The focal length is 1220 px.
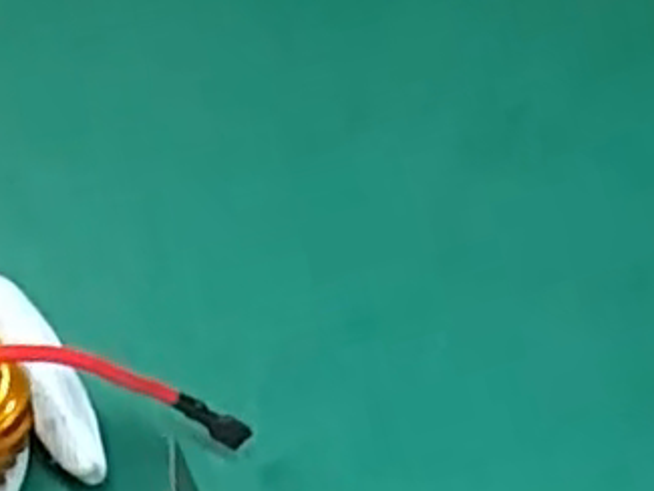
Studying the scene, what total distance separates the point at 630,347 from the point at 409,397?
0.066 metres

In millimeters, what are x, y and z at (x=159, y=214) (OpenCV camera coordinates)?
(-57, -11, 417)

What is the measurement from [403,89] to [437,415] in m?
0.123

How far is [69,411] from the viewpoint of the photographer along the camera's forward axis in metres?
0.326

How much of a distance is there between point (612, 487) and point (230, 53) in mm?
212

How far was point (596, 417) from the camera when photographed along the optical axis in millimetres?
345

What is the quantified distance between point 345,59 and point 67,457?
0.181 m

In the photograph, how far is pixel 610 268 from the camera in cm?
37.2

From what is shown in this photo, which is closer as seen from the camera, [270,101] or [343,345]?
[343,345]

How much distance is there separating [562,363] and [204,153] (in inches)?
5.80

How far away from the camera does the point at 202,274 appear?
0.399 m

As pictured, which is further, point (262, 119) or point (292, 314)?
point (262, 119)

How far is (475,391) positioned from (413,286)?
0.040 m

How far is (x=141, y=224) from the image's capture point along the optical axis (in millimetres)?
416

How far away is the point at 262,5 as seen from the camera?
45.8 centimetres

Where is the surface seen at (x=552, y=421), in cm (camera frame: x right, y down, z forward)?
(6.3, 4.9, 34.7)

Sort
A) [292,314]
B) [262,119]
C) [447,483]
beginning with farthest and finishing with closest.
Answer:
[262,119] → [292,314] → [447,483]

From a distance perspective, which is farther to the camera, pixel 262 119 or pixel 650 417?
pixel 262 119

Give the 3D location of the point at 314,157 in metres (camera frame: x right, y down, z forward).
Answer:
(-0.004, -0.030, 0.416)

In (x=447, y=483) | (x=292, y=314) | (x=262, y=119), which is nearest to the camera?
(x=447, y=483)

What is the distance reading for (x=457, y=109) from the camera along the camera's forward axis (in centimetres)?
41.1

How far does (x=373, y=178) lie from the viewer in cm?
40.5

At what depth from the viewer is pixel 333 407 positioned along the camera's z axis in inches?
14.15
